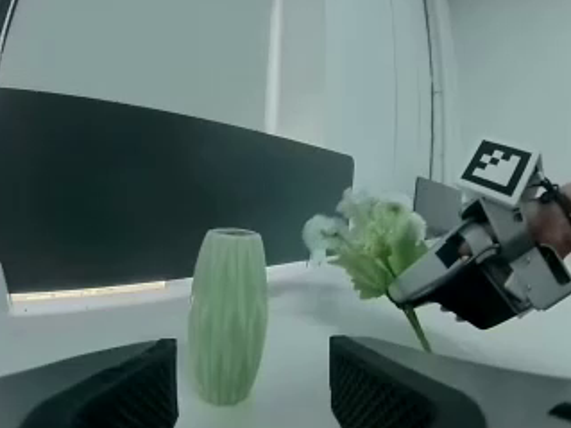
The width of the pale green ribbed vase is 49 mm.
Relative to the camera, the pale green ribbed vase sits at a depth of 164 mm.
